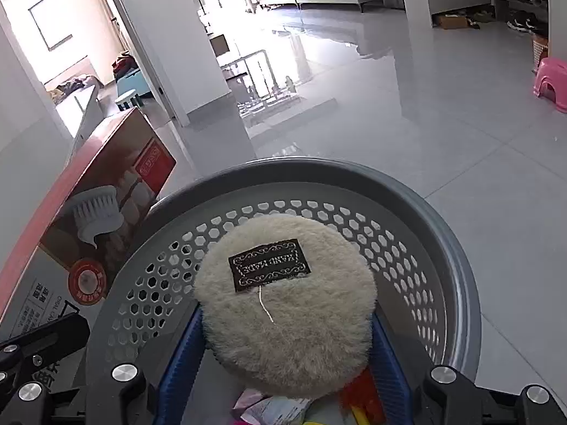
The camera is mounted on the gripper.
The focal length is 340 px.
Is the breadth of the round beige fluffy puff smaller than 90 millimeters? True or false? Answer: True
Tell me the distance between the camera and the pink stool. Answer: Its depth is about 1232 millimeters.
